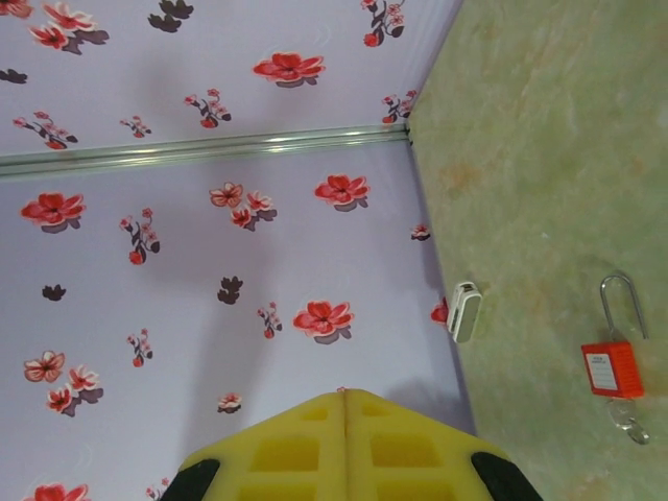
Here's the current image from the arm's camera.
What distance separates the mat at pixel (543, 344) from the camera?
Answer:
Approximately 47.1 centimetres
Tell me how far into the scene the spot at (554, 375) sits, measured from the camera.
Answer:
Approximately 45.6 centimetres
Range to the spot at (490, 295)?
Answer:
Approximately 57.9 centimetres
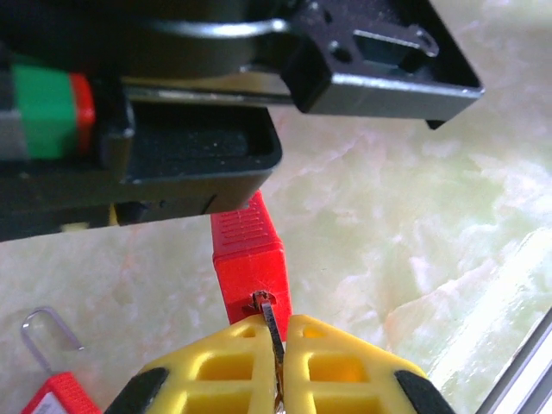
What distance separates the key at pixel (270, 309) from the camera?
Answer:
Approximately 9.1 centimetres
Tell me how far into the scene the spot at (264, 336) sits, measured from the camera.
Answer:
Approximately 7.7 centimetres
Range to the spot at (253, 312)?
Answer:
Approximately 10.3 centimetres
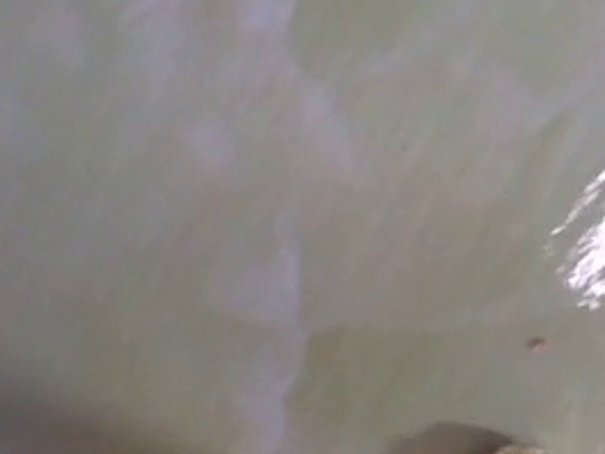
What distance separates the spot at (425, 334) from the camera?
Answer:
Approximately 8.3 centimetres
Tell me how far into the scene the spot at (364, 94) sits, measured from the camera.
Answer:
Approximately 7.7 centimetres
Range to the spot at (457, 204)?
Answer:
Approximately 8.0 centimetres
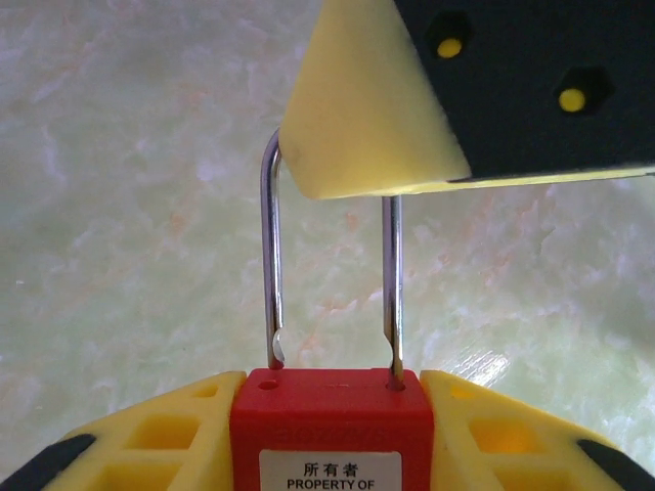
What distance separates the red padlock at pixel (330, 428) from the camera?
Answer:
Approximately 7.3 centimetres
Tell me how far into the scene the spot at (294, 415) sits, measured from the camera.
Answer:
Approximately 7.4 centimetres
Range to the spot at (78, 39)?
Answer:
Approximately 27.5 centimetres
